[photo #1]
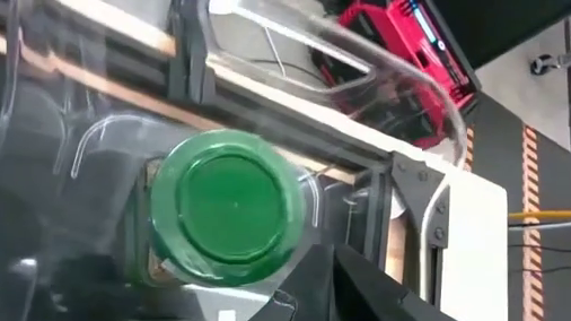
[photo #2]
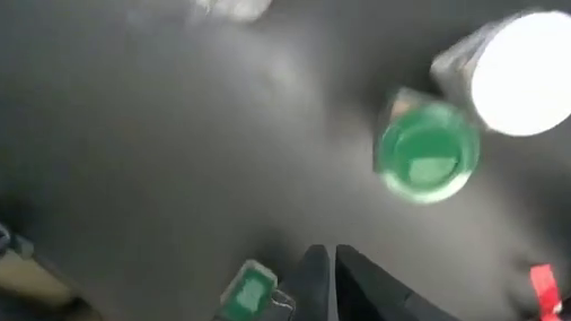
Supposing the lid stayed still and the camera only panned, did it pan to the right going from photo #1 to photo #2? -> no
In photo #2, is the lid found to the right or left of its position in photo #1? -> right
